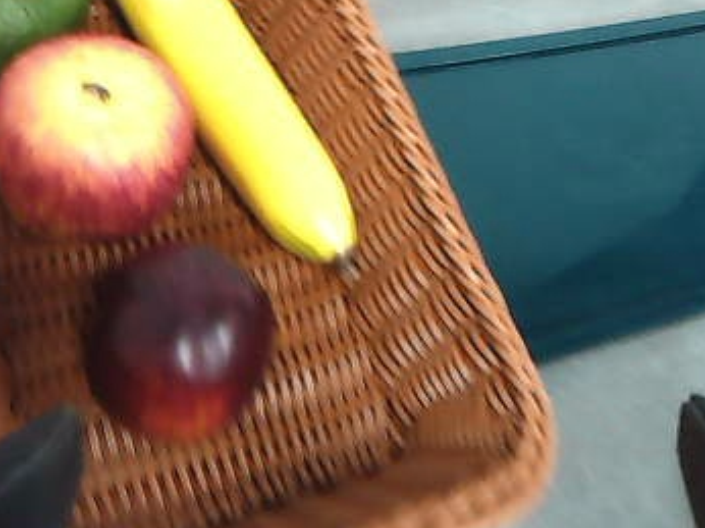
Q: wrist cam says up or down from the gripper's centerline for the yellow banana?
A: up
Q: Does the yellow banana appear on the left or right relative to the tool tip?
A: left
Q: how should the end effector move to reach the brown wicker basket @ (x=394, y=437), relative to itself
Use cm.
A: 0.3 to the right, 13.4 down and 19.2 forward
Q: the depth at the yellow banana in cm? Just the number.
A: 35.4
